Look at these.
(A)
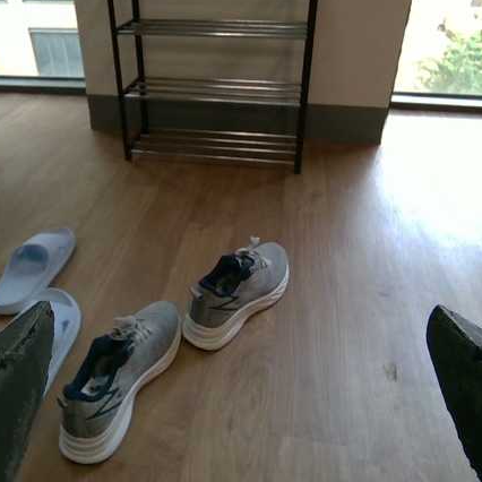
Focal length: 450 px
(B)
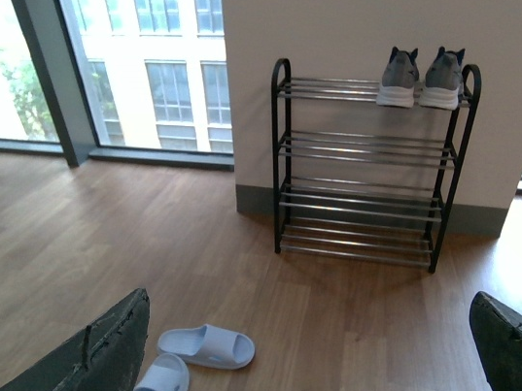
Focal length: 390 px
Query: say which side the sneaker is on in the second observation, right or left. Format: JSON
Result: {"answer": "right"}
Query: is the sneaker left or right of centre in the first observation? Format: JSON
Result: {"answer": "left"}
